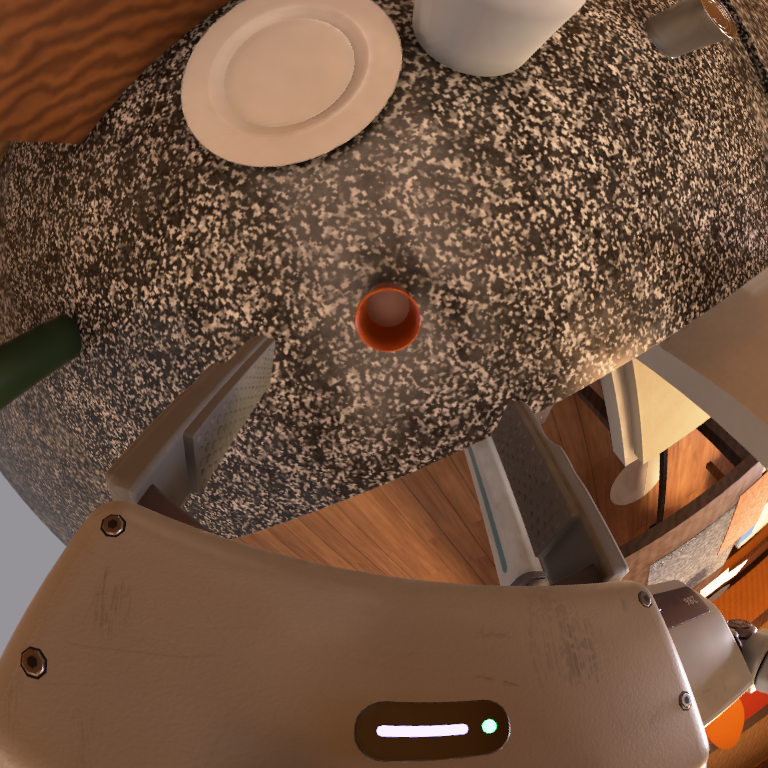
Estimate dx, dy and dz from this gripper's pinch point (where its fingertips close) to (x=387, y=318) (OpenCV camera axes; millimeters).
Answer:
(0, -68, 186)

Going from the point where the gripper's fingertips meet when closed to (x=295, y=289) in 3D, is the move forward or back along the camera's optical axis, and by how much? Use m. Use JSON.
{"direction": "forward", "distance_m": 0.182}

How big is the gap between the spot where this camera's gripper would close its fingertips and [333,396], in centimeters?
24.4

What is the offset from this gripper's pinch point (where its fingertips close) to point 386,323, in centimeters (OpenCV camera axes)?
(-0.1, -6.3, 18.8)

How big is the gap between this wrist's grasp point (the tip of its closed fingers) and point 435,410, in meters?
0.251

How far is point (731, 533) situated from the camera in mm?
807

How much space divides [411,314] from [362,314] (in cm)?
4.6

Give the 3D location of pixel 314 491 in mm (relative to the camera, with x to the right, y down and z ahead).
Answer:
(-96, 149, 451)

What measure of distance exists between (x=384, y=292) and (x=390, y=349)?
2.55 inches

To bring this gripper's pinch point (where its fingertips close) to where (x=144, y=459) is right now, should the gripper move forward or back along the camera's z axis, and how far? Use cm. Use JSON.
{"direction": "back", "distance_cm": 8.5}

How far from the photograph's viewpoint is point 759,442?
27.7 centimetres

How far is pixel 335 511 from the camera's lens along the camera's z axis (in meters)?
1.730

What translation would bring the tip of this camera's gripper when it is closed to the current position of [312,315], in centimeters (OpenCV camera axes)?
(-7.6, -7.4, 19.4)

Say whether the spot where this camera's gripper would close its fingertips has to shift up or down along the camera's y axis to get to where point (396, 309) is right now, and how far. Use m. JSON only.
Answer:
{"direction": "up", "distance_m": 0.076}

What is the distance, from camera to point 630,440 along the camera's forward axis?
879 millimetres

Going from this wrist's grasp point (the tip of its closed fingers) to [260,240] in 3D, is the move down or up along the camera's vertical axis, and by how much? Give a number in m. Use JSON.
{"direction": "up", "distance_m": 0.146}

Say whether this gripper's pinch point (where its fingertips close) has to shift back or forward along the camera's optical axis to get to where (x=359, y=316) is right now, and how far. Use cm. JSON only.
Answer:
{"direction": "forward", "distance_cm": 14.6}

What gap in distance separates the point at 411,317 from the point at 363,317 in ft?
0.146

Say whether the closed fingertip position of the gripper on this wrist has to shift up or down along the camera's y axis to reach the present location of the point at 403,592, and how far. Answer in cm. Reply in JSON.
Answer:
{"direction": "down", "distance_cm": 2.6}

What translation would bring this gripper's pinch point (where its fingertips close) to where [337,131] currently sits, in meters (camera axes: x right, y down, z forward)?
(-0.044, -0.227, 0.097)
